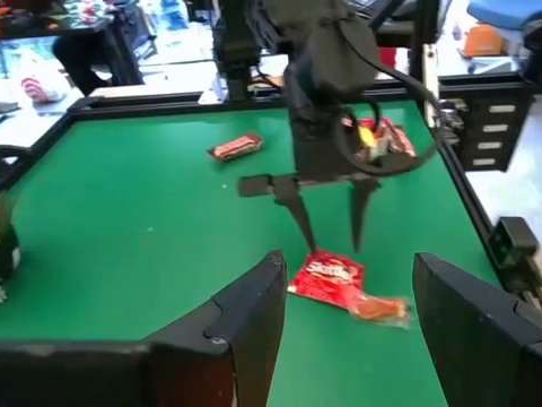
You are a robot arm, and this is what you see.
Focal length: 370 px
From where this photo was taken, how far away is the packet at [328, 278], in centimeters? 40.4 centimeters
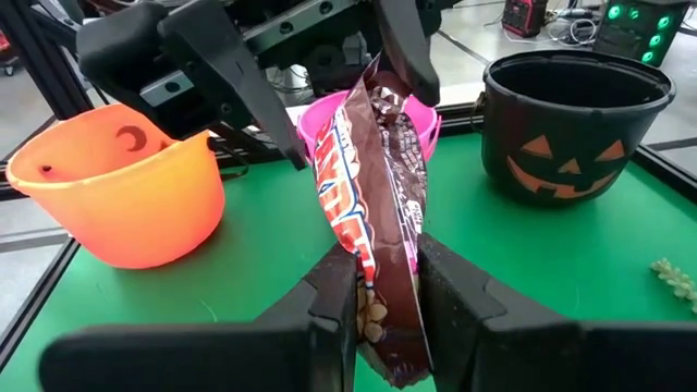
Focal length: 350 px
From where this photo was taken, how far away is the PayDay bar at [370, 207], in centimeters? 9.4 centimeters
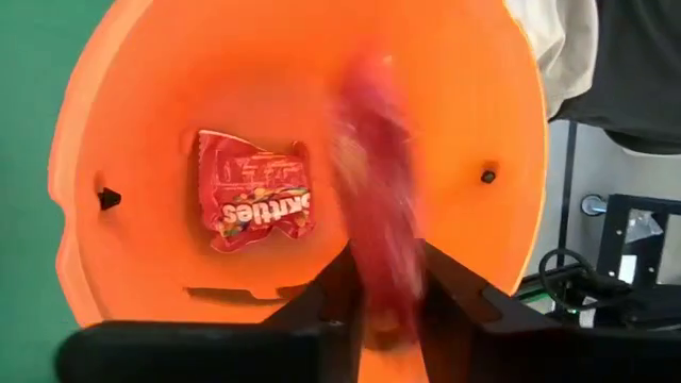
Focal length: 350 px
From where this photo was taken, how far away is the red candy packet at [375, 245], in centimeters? 8.1 centimeters
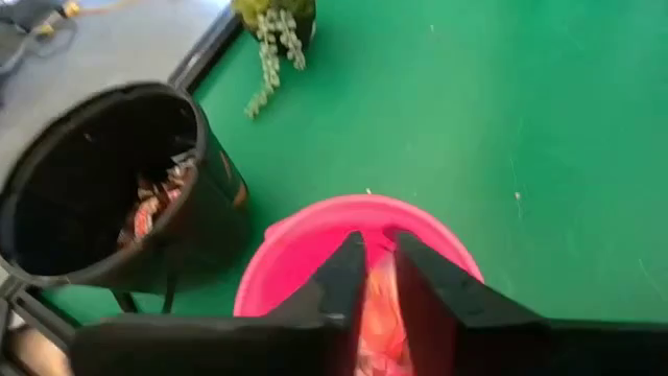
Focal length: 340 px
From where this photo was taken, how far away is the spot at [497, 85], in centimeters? 38.0 centimeters
